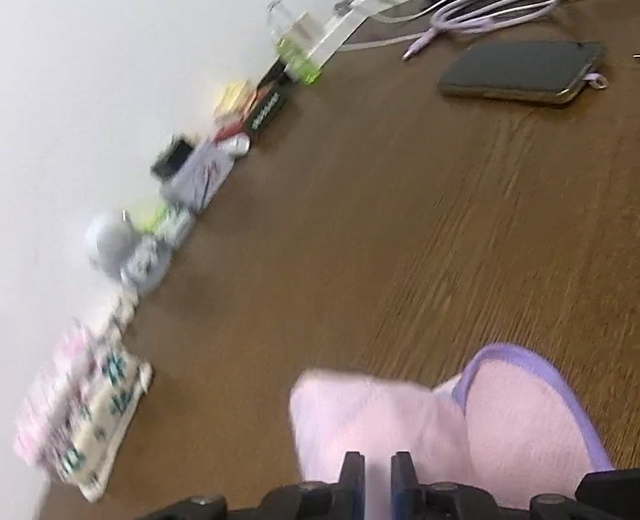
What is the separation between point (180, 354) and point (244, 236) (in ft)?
0.501

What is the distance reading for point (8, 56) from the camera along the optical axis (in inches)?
23.74

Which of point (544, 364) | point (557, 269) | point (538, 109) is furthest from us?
point (538, 109)

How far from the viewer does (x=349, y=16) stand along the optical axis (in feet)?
2.600

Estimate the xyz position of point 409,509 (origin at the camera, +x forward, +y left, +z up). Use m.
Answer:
(0.097, -0.019, -0.055)

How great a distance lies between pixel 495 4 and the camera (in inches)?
19.63

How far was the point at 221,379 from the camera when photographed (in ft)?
1.381

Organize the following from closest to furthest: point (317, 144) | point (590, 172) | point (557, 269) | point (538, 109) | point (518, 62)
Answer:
point (557, 269) → point (590, 172) → point (538, 109) → point (518, 62) → point (317, 144)

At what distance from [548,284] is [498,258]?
0.043 meters

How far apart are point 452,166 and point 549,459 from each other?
249 mm

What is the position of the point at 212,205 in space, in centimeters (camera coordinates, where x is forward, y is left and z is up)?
(71.7, 16.0, 8.4)

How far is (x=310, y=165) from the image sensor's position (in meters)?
0.555

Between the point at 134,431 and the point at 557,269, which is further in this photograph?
the point at 134,431

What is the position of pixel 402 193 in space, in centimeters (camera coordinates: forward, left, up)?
(39.8, -6.7, 5.6)

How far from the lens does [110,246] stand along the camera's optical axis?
2.166ft

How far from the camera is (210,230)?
660mm

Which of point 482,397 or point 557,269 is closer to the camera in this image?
point 482,397

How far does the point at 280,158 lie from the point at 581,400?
0.512 meters

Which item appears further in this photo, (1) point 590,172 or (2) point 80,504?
(2) point 80,504

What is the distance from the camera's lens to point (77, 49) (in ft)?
2.199

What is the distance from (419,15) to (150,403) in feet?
2.035

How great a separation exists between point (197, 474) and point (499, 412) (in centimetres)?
26.4

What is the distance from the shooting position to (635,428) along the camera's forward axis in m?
0.172
